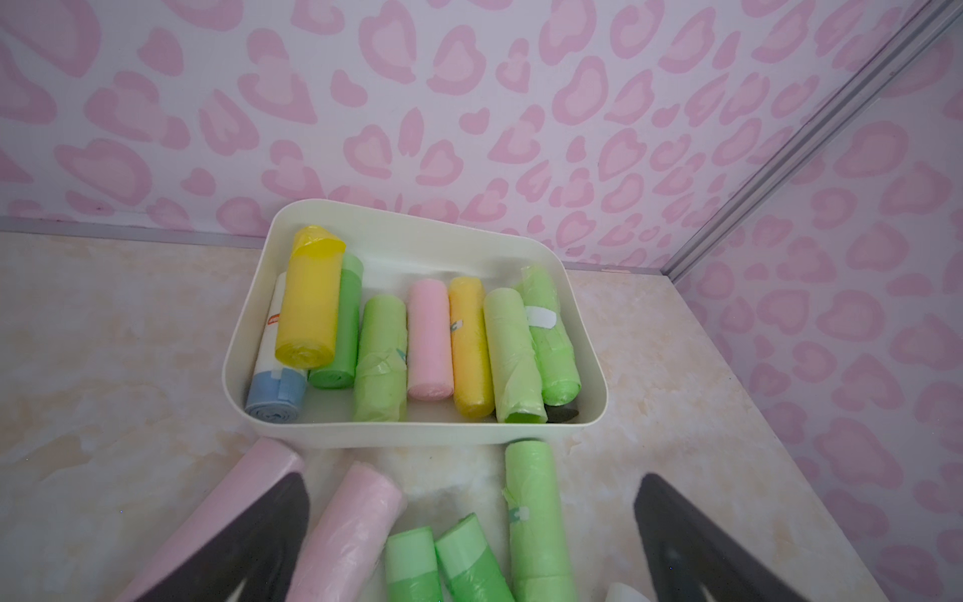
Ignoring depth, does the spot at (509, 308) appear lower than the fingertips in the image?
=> No.
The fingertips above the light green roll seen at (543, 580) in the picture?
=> Yes.
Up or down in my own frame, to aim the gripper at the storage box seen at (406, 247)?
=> Down.
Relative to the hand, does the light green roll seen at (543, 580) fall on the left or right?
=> Right.
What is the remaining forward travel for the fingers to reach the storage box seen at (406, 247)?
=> ~373 mm.
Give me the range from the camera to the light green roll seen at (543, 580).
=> ~267 mm.
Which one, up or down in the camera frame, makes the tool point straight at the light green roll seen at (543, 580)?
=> Down.
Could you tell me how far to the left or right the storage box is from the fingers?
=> 87 mm to the left.
